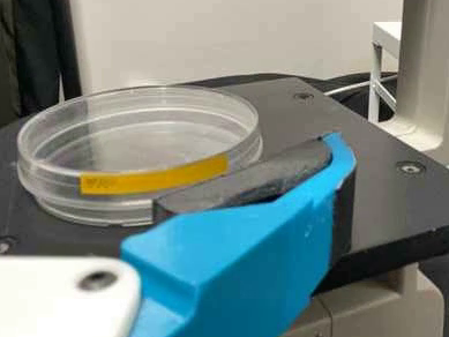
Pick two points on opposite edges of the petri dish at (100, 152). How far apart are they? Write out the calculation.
Actual size ≈ 9.4 cm
Opposite edges: (17, 172), (261, 139)
Size in pixels = √((261 - 17)² + (172 - 139)²) = 246 px
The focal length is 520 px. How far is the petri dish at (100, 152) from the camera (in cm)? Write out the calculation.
Depth = focal length · actual size / size in pixels = 520 · 9.4 / 246 = 19.9 cm
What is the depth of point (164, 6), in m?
1.022
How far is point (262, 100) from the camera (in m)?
0.319
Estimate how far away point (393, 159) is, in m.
0.236
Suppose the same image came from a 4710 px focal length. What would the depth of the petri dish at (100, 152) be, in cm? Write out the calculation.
Depth = focal length · actual size / size in pixels = 4710 · 9.4 / 246 = 180.0 cm
